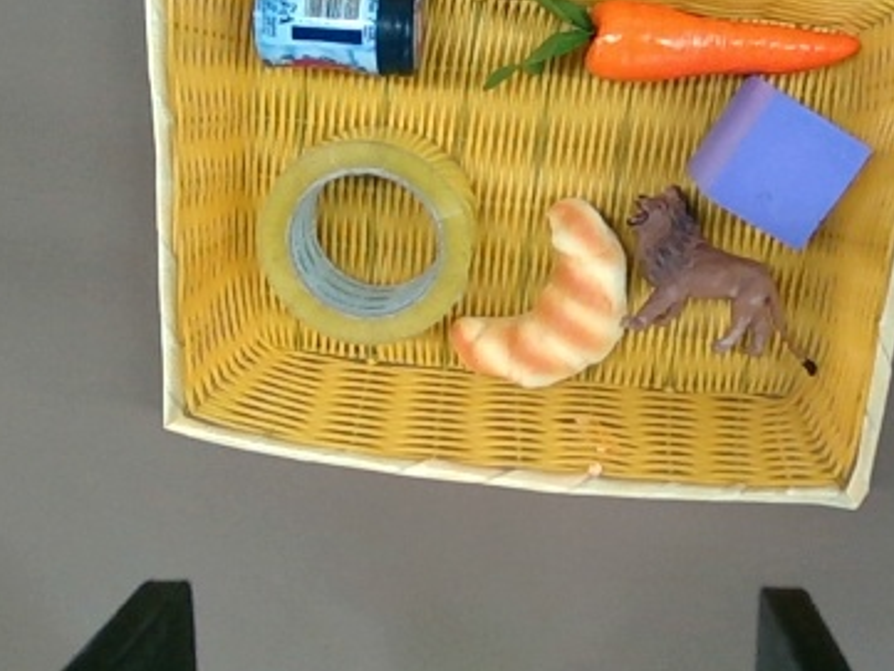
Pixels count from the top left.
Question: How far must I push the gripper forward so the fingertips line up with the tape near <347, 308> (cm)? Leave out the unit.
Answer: 36.1

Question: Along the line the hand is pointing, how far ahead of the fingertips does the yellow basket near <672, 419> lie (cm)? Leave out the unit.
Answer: 38.7

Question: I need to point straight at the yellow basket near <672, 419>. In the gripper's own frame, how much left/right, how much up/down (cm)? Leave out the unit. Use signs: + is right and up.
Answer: [8.6, -7.8]

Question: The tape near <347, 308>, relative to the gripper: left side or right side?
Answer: left

